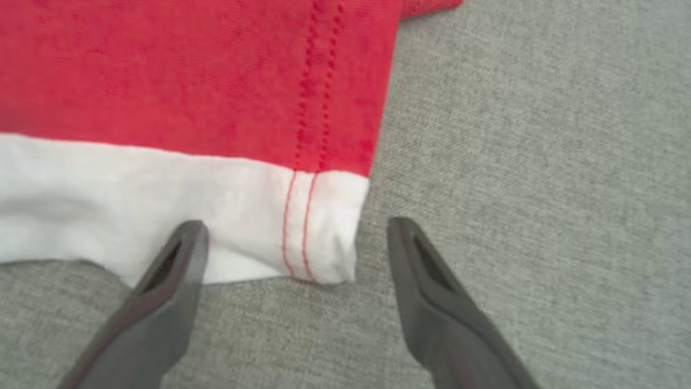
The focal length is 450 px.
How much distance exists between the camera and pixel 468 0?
6.13 inches

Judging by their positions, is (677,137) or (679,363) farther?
(677,137)

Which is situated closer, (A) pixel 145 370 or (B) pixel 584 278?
(A) pixel 145 370

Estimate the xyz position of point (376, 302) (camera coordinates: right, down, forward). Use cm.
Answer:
(0.7, 2.6, 11.0)

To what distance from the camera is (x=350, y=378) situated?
103 mm

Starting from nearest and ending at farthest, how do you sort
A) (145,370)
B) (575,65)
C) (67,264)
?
(145,370) < (67,264) < (575,65)

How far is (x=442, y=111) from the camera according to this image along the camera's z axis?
135 mm

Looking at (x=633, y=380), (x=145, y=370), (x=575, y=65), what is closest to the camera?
(x=145, y=370)

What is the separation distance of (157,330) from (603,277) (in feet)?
0.382

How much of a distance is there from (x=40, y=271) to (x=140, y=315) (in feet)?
0.119

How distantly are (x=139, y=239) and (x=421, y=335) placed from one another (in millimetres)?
63

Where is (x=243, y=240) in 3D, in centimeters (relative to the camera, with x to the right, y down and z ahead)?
(-2.3, 1.1, 10.2)

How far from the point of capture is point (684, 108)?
16.7cm

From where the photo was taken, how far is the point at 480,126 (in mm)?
137

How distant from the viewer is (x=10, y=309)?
86mm

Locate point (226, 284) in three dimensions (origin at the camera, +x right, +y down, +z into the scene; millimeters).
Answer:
(-27, 21, 101)

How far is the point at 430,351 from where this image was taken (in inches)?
3.29

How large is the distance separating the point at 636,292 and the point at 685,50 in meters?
0.103

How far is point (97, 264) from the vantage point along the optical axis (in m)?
0.095

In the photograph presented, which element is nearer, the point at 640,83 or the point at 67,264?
the point at 67,264

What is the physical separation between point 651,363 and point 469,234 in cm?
5.8

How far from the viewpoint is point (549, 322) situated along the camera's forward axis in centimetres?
12.2

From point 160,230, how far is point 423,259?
2.28 inches
